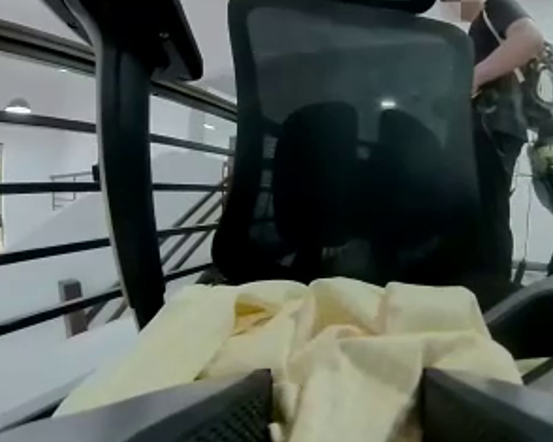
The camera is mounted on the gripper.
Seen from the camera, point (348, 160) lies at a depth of 46.0 cm.
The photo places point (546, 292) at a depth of 13.4 cm.
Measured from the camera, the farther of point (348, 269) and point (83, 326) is point (83, 326).
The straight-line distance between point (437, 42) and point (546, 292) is 58.1 cm.
